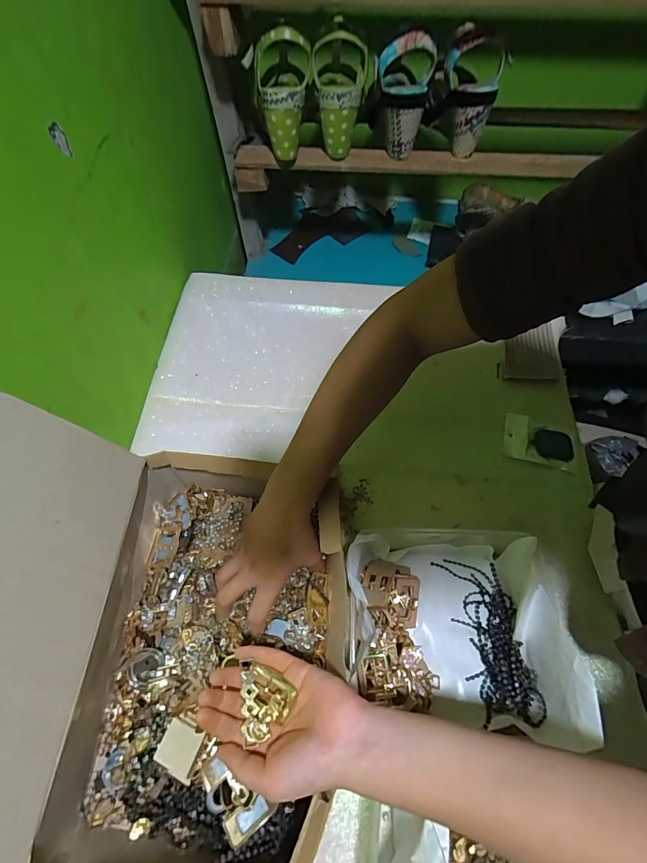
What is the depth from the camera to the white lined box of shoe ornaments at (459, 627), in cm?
39.4
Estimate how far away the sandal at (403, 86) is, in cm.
56.2
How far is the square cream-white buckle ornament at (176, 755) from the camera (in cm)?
33.1
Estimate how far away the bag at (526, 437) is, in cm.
52.5
